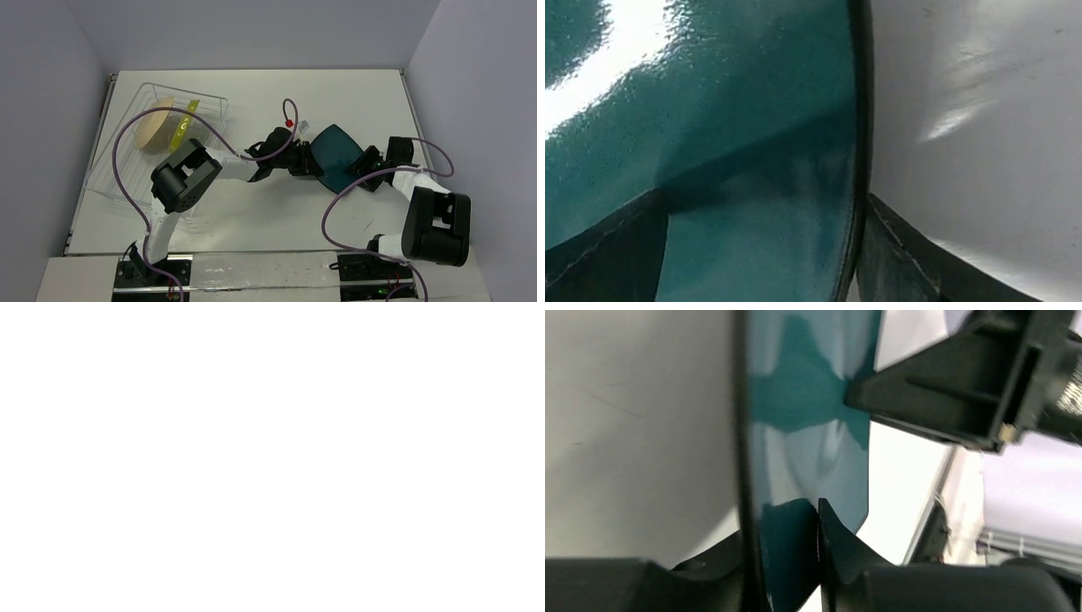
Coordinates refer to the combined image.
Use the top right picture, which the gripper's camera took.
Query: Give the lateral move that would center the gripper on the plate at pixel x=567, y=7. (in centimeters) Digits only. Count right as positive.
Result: -4.3
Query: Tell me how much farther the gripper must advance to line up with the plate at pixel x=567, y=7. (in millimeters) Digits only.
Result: 23
